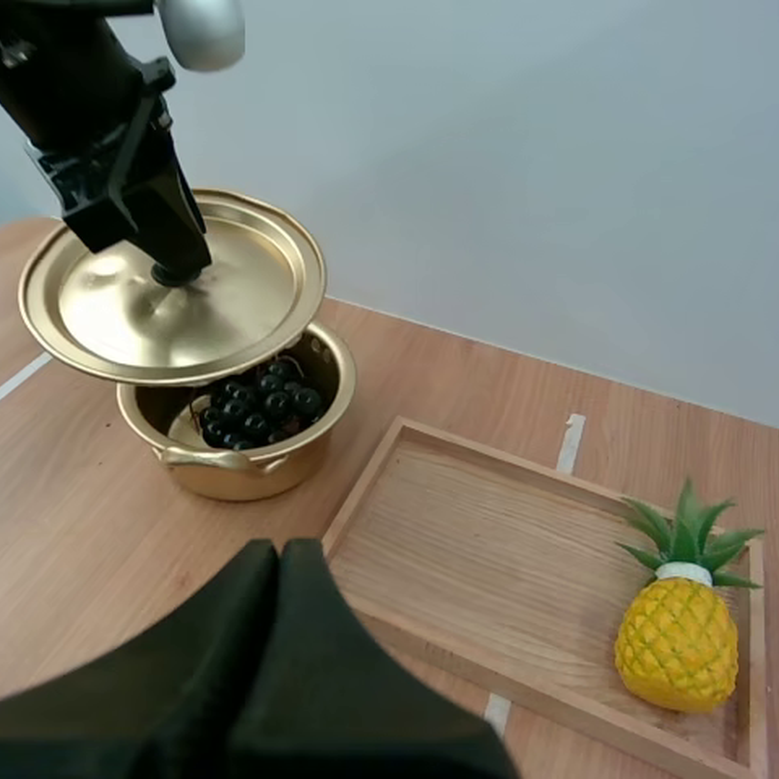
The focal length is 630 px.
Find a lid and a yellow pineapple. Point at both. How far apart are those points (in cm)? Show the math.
Lid: at (94, 309), depth ≈ 35.3 cm
Yellow pineapple: at (679, 636), depth ≈ 31.9 cm
Difference in the image plane ≈ 35.7 cm
Depth difference = 35.3 - 31.9 = 3.4 cm
Straight-line distance = √(difference in the image plane² + depth difference²) = √(35.7² + 3.4²) = 35.9 cm
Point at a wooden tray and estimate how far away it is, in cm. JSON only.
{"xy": [473, 555], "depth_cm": 41.6}
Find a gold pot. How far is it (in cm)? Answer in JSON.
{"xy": [249, 474], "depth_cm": 39.3}
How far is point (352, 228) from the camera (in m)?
0.577
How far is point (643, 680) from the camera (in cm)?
32.5
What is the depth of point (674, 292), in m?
0.489
